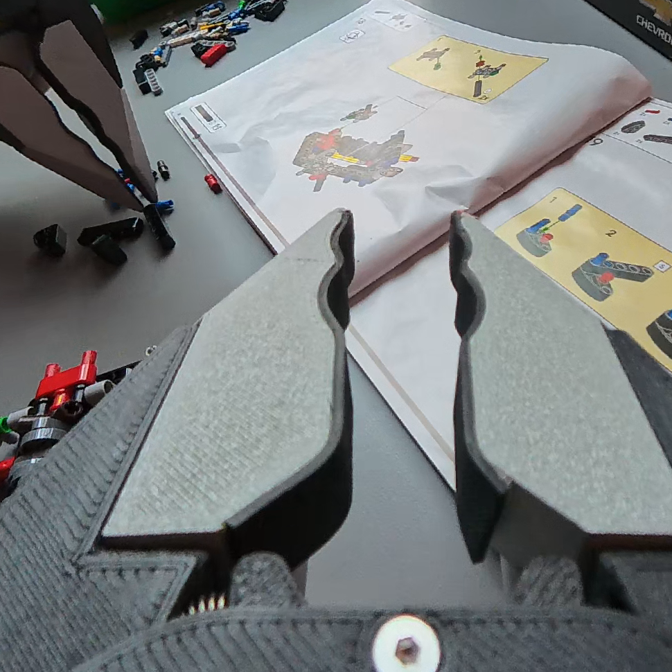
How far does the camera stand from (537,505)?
67 mm

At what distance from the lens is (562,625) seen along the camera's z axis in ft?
0.174

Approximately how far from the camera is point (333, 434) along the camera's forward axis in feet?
0.255

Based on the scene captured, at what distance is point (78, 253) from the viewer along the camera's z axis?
339mm

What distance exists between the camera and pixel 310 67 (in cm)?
38.3

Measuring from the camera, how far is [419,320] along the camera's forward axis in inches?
8.53

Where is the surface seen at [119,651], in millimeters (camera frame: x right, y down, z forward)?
(-18, 27, 57)

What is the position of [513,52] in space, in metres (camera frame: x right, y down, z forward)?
(0.105, -0.165, 0.295)

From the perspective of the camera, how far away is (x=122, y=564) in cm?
6.7

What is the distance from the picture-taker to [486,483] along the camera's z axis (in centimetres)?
7.1

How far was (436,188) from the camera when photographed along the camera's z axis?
0.792 ft
